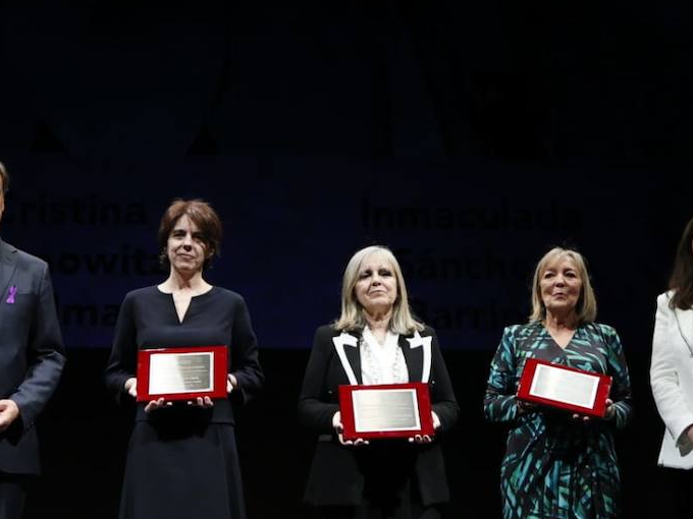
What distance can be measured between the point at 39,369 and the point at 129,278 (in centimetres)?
168

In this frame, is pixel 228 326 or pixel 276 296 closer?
pixel 228 326

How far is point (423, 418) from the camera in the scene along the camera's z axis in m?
3.97

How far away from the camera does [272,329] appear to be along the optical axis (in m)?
5.63

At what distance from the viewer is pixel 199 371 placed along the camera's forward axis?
13.0ft

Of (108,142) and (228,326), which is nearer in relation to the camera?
(228,326)

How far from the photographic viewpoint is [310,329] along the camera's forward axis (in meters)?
5.64

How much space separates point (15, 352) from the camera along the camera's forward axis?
12.7ft

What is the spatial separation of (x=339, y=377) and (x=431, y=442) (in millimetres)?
355

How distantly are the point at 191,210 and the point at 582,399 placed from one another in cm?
131

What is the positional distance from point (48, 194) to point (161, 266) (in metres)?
0.55

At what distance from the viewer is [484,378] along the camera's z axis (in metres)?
5.87

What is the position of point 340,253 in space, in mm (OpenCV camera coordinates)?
(-23, -23, 5659)

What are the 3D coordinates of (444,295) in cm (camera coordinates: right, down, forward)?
(41, 15, 567)

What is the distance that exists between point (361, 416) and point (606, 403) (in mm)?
750

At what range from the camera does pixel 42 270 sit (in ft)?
13.1

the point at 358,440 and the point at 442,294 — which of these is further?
the point at 442,294

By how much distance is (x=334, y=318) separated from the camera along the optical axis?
18.6 feet

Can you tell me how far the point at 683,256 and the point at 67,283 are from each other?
260cm

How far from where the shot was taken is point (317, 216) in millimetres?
5687

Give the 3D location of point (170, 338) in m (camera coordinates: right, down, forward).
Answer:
(-0.53, 0.24, 4.07)
